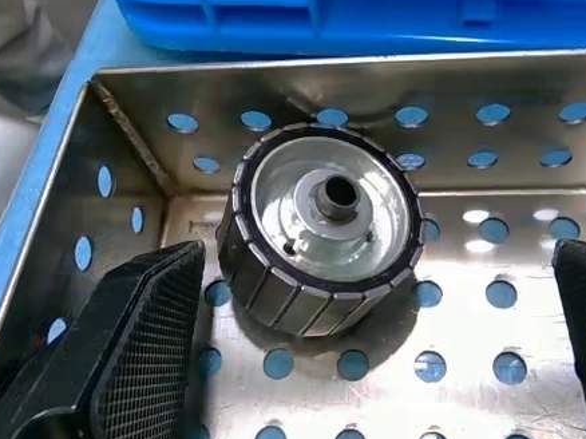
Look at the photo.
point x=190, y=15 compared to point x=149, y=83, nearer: point x=149, y=83
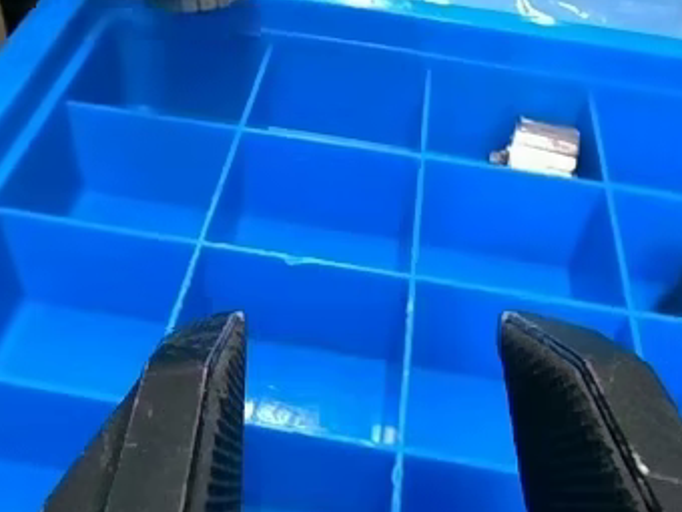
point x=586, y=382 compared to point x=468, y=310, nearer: point x=586, y=382
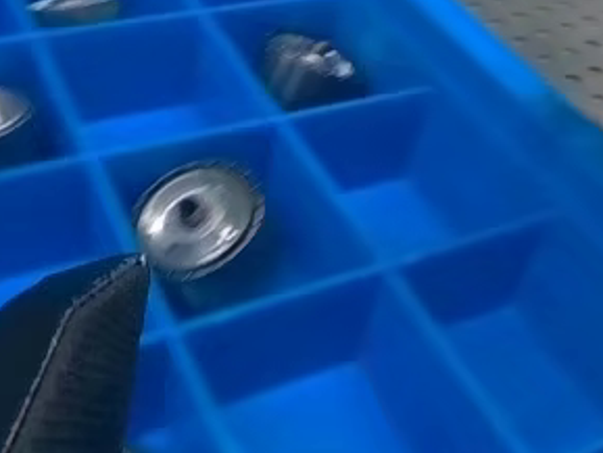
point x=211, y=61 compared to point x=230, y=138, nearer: point x=230, y=138
